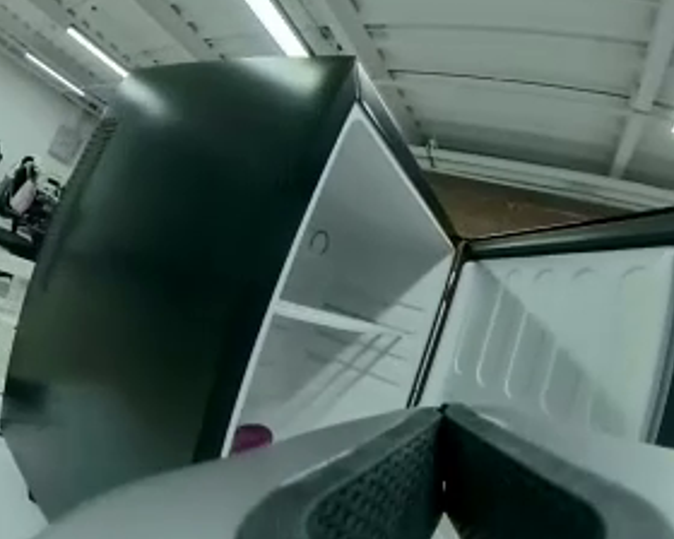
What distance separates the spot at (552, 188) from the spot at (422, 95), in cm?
138.8 cm or so.

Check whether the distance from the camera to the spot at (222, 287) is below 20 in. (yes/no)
Yes

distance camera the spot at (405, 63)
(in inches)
Close to 99.6 in.

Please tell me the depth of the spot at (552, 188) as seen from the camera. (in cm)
It's about 263.4 cm away.

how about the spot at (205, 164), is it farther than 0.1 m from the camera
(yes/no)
Yes

